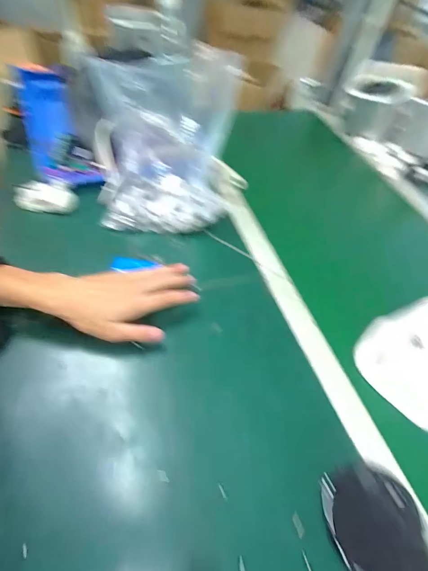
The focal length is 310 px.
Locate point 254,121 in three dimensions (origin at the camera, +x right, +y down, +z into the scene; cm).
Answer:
(11.4, -46.4, 88.0)

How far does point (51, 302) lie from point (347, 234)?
0.806 m

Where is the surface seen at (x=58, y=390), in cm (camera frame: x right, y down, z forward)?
(-18.1, 12.2, 36.1)

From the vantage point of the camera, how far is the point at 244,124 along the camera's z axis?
0.867 m

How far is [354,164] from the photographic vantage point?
2.515 ft

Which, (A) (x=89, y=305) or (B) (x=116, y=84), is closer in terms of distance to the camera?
(A) (x=89, y=305)

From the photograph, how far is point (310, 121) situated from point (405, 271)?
19.45 inches

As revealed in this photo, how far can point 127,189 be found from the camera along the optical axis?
551mm

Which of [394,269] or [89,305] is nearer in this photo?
[89,305]

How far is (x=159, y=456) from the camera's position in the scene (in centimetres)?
34.5

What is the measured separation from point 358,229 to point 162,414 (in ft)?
2.485

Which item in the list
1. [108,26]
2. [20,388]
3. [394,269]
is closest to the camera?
[20,388]

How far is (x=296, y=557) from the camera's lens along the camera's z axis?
30.4 cm

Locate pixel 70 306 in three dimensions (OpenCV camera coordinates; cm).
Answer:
(-16.6, 2.5, 36.1)

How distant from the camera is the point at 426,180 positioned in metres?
0.762

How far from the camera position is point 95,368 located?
386mm

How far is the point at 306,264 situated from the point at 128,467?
0.808 meters

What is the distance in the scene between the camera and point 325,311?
1.042 meters

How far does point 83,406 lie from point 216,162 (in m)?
0.475

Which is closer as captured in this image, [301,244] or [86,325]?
[86,325]

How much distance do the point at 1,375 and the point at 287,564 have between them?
36.0cm

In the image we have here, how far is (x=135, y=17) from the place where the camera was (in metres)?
0.727

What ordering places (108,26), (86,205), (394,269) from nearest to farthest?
(86,205)
(394,269)
(108,26)
